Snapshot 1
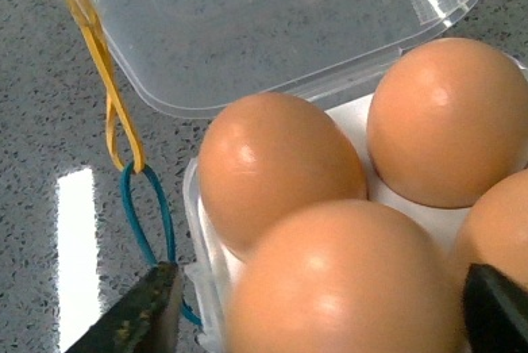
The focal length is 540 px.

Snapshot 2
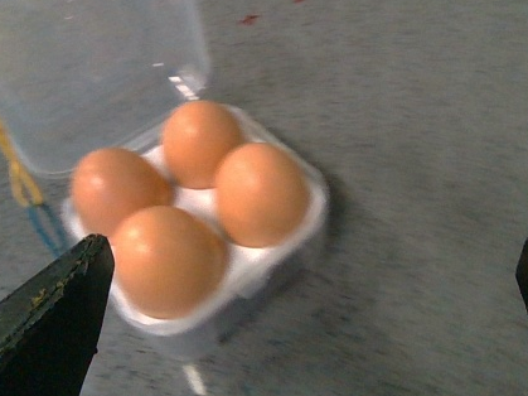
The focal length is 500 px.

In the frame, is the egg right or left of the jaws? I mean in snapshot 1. Right.
